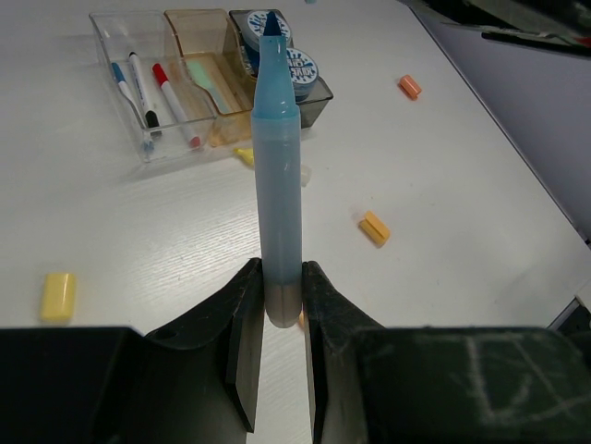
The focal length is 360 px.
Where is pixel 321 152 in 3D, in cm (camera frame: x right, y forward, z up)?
(3.3, 50.5, 10.4)

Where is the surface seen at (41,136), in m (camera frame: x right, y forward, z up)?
(-0.264, 0.368, 0.093)

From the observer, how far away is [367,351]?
34mm

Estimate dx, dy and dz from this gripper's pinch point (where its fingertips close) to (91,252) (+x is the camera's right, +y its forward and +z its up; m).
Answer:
(-0.189, 0.190, -0.008)

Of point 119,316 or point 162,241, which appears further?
point 162,241

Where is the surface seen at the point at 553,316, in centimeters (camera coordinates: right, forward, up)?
(38.9, 54.4, -13.6)

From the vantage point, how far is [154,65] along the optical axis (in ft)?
1.469

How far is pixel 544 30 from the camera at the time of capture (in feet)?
0.257

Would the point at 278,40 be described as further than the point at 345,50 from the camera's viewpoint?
No

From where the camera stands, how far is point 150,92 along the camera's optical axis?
43.6 centimetres

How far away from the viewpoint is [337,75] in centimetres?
58.8

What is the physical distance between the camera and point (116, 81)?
384mm

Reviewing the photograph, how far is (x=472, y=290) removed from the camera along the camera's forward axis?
0.503 meters

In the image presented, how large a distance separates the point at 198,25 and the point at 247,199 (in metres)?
0.228

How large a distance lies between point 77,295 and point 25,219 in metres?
0.088

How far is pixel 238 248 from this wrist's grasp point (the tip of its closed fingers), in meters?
0.255

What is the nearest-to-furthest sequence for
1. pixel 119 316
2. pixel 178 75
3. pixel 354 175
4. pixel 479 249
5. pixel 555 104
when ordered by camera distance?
1. pixel 119 316
2. pixel 178 75
3. pixel 354 175
4. pixel 479 249
5. pixel 555 104

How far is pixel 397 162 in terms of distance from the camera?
55.5cm

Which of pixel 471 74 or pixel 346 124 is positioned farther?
pixel 471 74

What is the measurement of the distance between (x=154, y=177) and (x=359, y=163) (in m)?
0.281

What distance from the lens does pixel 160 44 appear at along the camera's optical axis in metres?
0.455

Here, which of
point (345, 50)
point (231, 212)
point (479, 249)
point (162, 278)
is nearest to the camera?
point (162, 278)

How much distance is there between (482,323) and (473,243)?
12.1cm

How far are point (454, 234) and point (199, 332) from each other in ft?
1.729

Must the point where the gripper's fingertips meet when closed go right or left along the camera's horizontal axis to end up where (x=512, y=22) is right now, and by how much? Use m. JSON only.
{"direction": "right", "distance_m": 0.056}

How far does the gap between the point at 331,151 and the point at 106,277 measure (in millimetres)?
326

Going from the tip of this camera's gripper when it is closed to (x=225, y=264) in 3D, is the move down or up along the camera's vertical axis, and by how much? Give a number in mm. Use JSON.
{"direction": "down", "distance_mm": 23}
